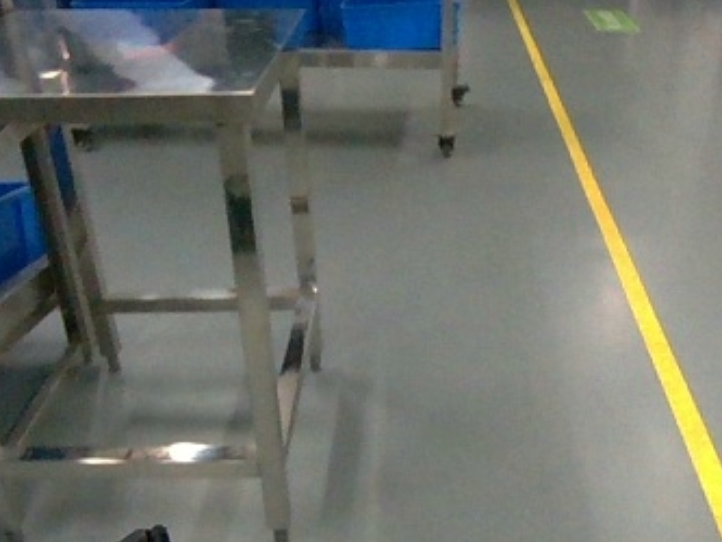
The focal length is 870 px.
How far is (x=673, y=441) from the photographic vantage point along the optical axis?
1.717m

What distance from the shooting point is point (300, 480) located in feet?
5.442

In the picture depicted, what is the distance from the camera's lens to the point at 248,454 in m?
1.444

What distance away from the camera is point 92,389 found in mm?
1990

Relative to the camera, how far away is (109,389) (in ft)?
6.519

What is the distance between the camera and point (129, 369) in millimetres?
2062

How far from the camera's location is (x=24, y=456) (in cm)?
148.1

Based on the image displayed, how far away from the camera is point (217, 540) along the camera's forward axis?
1.522 meters

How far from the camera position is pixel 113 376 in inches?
80.12
